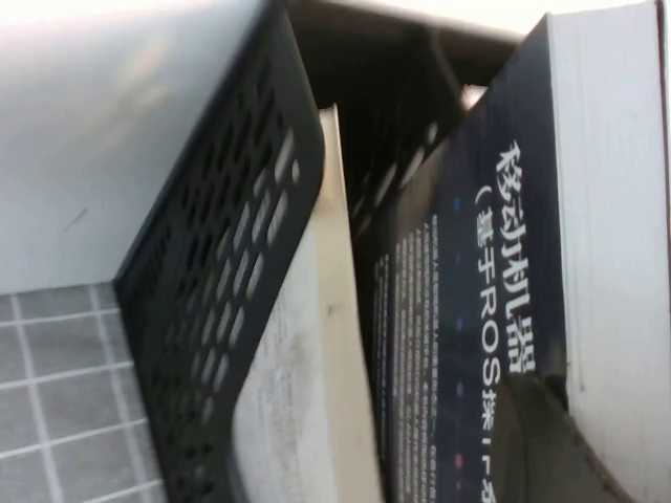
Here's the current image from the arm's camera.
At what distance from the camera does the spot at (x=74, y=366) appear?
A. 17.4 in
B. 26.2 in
A

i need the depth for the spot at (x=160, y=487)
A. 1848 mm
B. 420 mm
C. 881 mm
B

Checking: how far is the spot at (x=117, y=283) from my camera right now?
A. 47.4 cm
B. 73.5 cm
A

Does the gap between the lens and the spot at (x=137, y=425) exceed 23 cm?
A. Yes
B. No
A

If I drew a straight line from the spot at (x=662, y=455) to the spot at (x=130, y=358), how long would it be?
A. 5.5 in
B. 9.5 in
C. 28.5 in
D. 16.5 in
D

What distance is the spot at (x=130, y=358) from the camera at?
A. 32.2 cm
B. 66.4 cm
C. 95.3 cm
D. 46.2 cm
D

